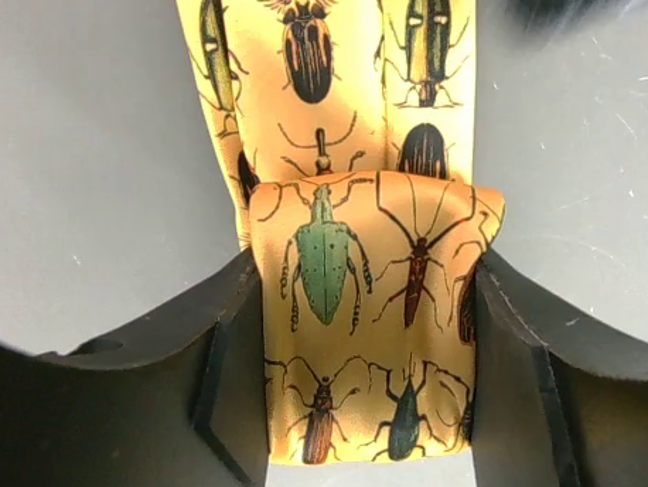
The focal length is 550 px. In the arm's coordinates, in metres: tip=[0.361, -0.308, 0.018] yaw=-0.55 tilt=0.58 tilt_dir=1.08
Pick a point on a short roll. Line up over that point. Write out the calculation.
Short roll: pixel (367, 298)
Going straight down, the gripper lands at: (370, 241)
Offset right in the picture: about 0.001 m
Offset up in the picture: about 0.001 m
Picture right, in the arm's axes = (cos(yaw), sin(yaw)) = (cos(-0.55), sin(-0.55)) = (0.853, -0.523)
Picture up, in the arm's axes = (-sin(yaw), cos(yaw)) = (0.523, 0.853)
Move = offset right * picture right + offset up * picture up = 0.001 * (0.853, -0.523) + 0.001 * (0.523, 0.853) = (0.001, 0.000) m
New position = tip + move = (0.361, -0.308) + (0.001, 0.000) = (0.362, -0.308) m
Length of the move = sqrt(0.001^2 + 0.000^2) = 0.001 m
Lined up already (within 0.02 m)? 0.001 < 0.02, so yes
